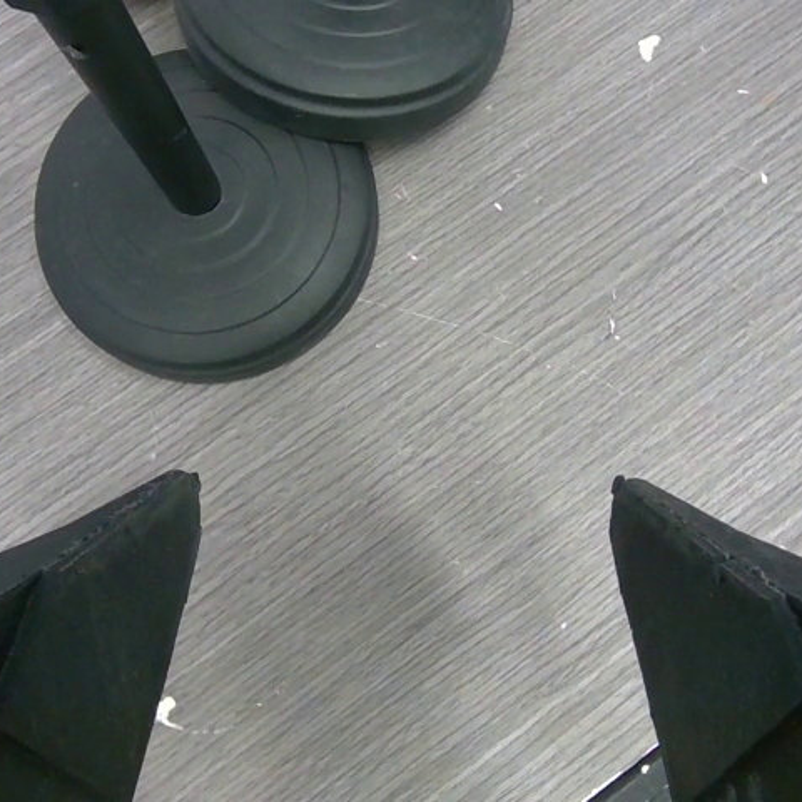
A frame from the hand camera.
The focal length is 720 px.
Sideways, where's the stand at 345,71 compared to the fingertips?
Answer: 1.9 centimeters to the left
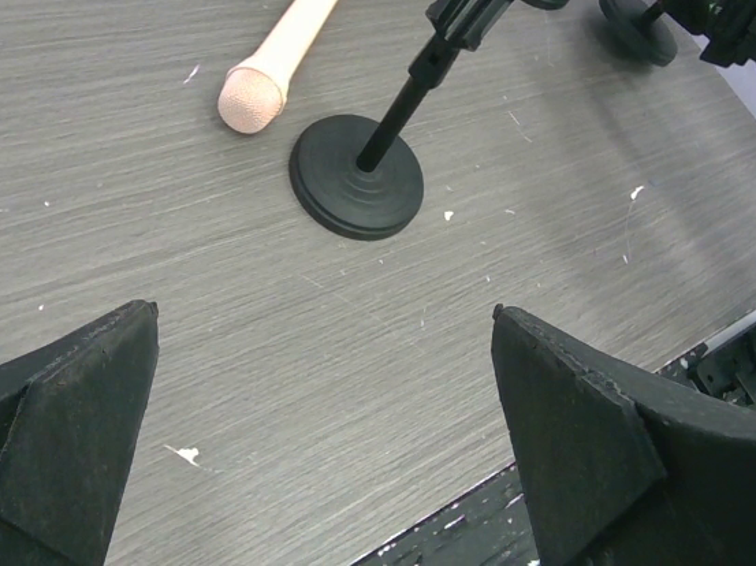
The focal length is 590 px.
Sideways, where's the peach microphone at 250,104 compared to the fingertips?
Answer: 5.9 centimeters to the left
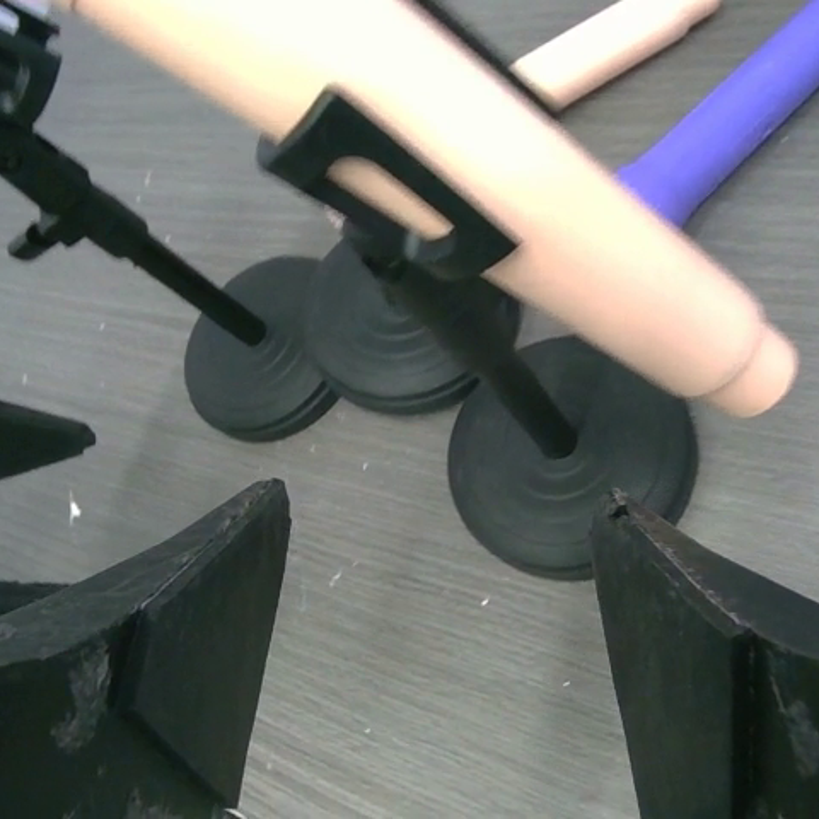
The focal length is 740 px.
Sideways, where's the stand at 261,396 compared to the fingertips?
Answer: 9.8 centimeters to the left
